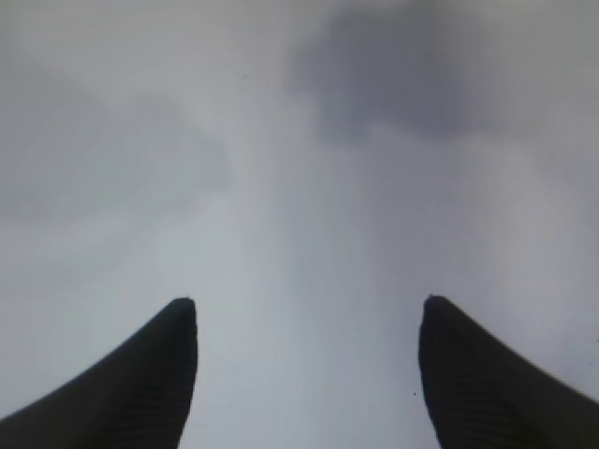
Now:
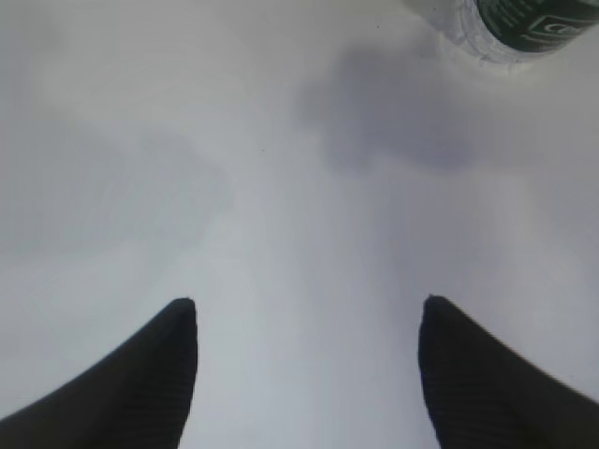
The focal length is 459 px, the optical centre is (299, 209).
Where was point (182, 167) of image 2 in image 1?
[159, 94]
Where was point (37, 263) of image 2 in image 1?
[7, 196]
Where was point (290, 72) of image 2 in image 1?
out of view
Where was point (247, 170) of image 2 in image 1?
[229, 99]
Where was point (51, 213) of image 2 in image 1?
[18, 143]
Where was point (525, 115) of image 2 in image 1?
[527, 42]
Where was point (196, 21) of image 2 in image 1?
out of view
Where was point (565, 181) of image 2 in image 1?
[564, 114]
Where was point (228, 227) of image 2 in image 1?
[210, 160]
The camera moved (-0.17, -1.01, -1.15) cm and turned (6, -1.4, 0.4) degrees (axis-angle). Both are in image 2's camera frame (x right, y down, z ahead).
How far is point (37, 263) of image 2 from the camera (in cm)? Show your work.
In image 1: (7, 196)
Lens distortion: small
Corrected for the turn = (7, 196) rotated by (-6, 1.4, -0.4) degrees = (22, 246)
Parallax in y = 246 - 263 = -17 px
Pixels from centre = 246 - 209 = 37 px
Depth = (focal length · move down - pixels from centre · move ahead) / parallax = (459 · (-1.01) - 37 · (-1.15)) / (-17) = (-463.59 - (-42.55)) / (-17) = -421.04 / (-17) = 24.8 cm
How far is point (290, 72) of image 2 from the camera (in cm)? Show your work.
In image 1: out of view, so can't triangulate
Estimated depth ≈ 25.4 cm
